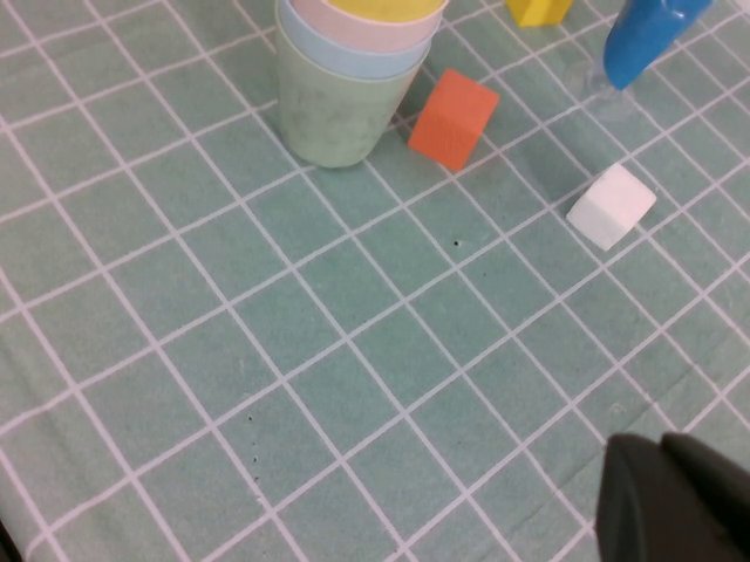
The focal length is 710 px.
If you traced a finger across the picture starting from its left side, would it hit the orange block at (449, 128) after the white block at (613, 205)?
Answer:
No.
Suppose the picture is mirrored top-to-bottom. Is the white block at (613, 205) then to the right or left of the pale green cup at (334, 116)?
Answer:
Right.
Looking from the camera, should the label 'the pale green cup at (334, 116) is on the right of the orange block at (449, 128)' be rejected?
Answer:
Yes.
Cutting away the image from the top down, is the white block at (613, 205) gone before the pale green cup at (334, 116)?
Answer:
No.
